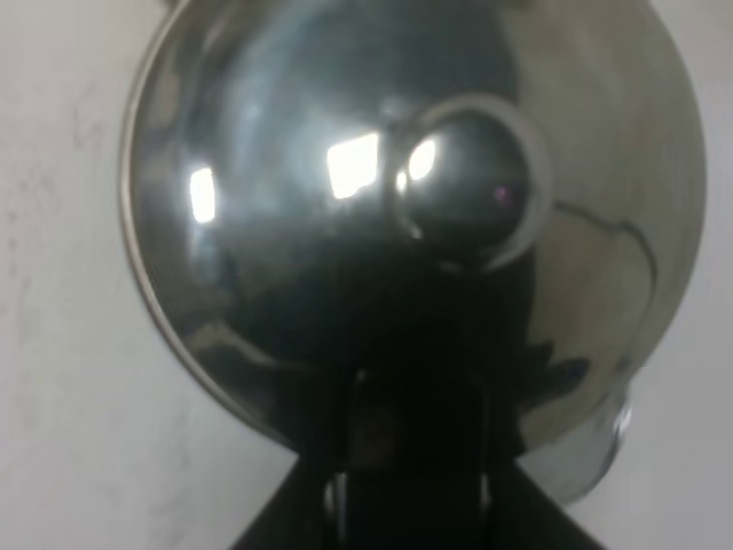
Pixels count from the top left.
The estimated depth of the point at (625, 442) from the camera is 16 in.
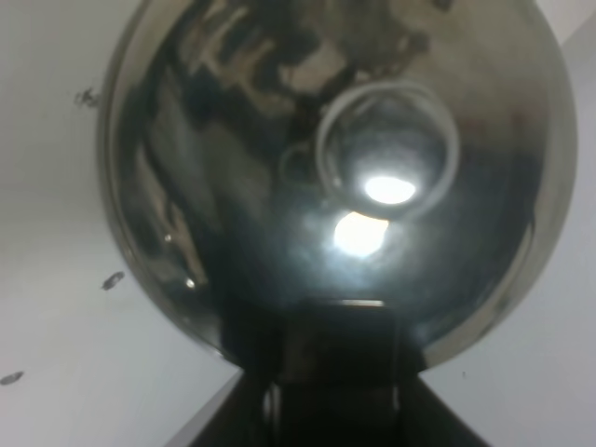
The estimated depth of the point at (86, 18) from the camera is 7 in.
